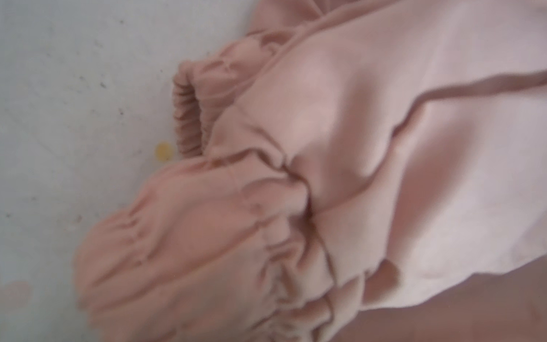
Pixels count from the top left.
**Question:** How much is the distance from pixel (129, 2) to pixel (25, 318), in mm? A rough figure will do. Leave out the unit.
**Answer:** 95

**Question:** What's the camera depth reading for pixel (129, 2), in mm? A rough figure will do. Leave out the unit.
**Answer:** 69

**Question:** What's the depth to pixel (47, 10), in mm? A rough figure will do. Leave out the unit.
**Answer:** 60

